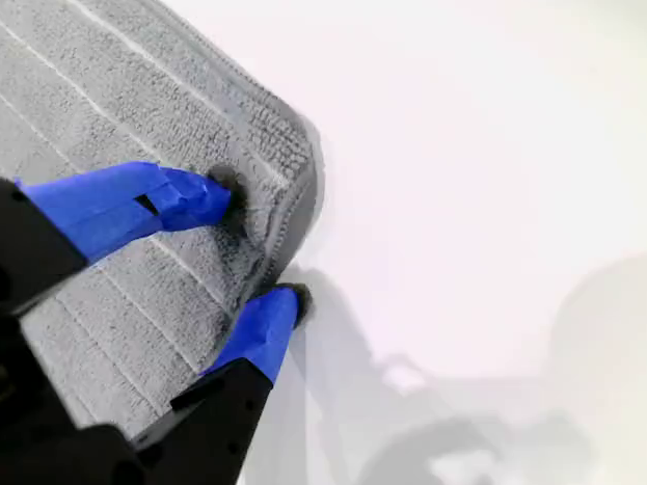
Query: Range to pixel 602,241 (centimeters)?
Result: Somewhere near 11.6 centimeters.
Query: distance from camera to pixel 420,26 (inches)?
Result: Its depth is about 5.3 inches.
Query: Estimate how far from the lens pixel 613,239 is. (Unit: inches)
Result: Looks like 4.5 inches.
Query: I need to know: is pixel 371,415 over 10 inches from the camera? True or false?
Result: false
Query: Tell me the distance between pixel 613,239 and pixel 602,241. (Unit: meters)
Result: My estimate is 0.002 meters.
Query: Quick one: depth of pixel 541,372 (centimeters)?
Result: I'd estimate 12.4 centimeters.
